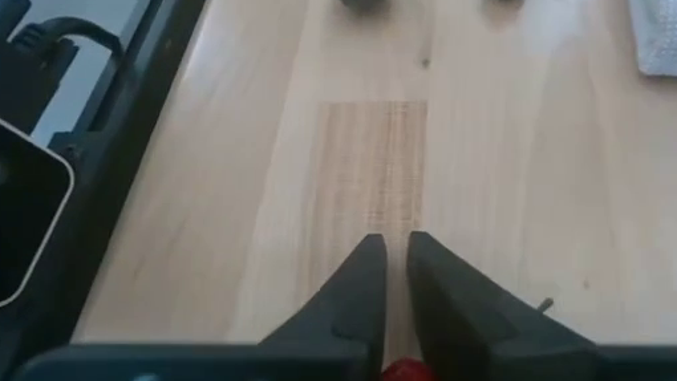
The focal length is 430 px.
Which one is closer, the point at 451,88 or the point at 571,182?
the point at 571,182

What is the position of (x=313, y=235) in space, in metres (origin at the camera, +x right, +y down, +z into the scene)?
(-0.006, 0.012, 0.114)

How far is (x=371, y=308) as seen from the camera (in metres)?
0.067

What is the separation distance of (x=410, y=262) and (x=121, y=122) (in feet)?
0.309

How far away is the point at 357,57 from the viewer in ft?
0.459

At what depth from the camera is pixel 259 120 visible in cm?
13.5

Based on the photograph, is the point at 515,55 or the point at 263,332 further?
the point at 515,55

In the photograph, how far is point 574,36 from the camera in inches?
5.08

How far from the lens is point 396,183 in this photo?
0.117 metres

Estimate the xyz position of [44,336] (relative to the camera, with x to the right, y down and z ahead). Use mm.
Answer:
(-70, 35, 106)

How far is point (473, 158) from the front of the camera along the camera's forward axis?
116mm

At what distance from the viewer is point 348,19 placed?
5.87 inches

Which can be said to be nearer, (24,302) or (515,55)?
(24,302)

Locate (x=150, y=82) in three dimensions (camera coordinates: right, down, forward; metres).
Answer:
(-0.060, -0.034, 0.140)

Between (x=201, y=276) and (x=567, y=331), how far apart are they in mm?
88

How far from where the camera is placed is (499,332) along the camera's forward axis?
6.0 cm

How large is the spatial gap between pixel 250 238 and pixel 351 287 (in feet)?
0.164

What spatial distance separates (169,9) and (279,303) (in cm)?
11.0

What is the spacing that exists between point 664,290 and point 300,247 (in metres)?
0.087

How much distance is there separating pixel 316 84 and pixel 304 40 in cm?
2.1

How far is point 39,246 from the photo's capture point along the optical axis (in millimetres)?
109
